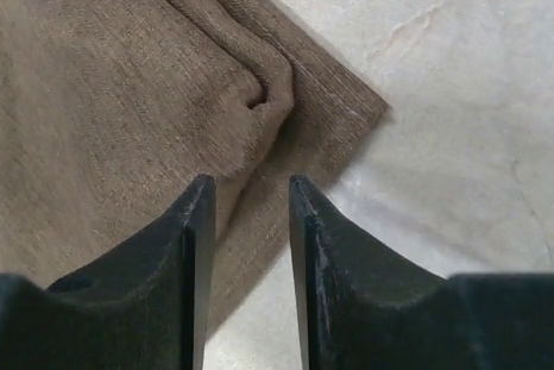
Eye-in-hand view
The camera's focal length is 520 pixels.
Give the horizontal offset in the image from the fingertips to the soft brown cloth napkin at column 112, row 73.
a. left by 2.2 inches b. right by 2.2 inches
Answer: a. left by 2.2 inches
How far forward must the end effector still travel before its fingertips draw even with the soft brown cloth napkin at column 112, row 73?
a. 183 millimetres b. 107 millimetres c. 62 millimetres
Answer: c. 62 millimetres
